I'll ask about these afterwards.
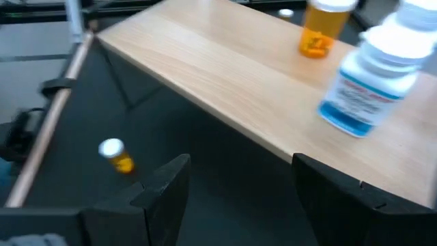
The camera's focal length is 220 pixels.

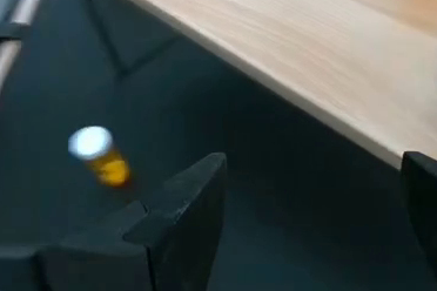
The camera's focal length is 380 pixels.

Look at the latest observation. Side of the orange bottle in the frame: left.
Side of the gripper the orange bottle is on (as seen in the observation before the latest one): left
